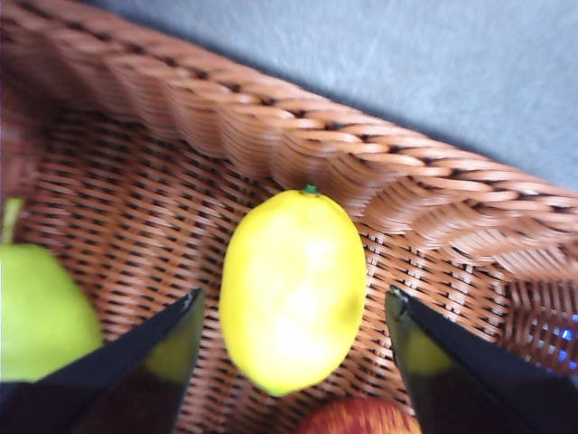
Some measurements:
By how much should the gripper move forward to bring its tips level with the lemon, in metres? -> approx. 0.008 meters
